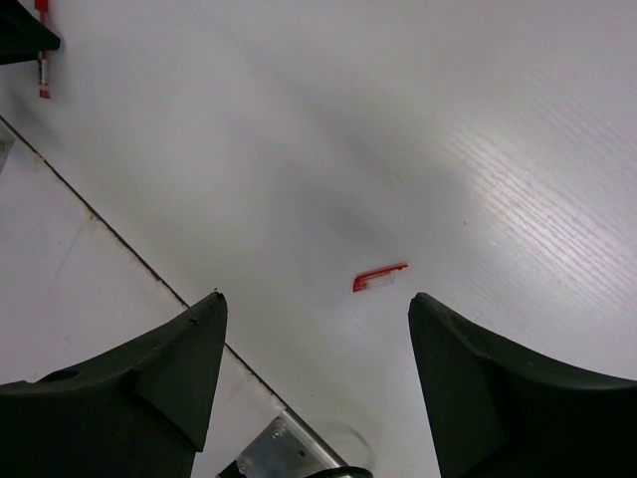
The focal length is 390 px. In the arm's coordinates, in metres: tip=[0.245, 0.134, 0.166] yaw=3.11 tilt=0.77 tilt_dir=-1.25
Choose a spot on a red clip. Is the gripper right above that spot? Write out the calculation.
Red clip: at (381, 276)
Where the gripper would land: (392, 239)
Offset right in the image ≈ -0.009 m
Offset up in the image ≈ -0.031 m
Image right, in the arm's axes = (cos(yaw), sin(yaw)) = (cos(3.11), sin(3.11)) = (-1.000, 0.032)
Image up, in the arm's axes = (-sin(yaw), cos(yaw)) = (-0.032, -1.000)
Move = offset right × image right + offset up × image up = -0.009 × (-1.000, 0.032) + (-0.031) × (-0.032, -1.000) = (0.010, 0.031) m
Target = tip + move = (0.245, 0.134) + (0.010, 0.031) = (0.255, 0.165) m
Length of the move = √(0.010² + 0.031²) = 0.033 m
Lined up (within 0.02 m)? 0.033 ≥ 0.02, so no
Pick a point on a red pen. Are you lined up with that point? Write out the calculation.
Red pen: at (41, 64)
Where the gripper would land: (392, 239)
Offset right in the image ≈ -0.362 m
Offset up in the image ≈ 0.172 m
Image right, in the arm's axes = (cos(yaw), sin(yaw)) = (cos(3.11), sin(3.11)) = (-1.000, 0.032)
Image up, in the arm's axes = (-sin(yaw), cos(yaw)) = (-0.032, -1.000)
Move = offset right × image right + offset up × image up = -0.362 × (-1.000, 0.032) + 0.172 × (-0.032, -1.000) = (0.356, -0.184) m
Target = tip + move = (0.245, 0.134) + (0.356, -0.184) = (0.601, -0.050) m
Length of the move = √(0.356² + (-0.184)²) = 0.401 m
Lined up (within 0.02 m)? 0.401 ≥ 0.02, so no
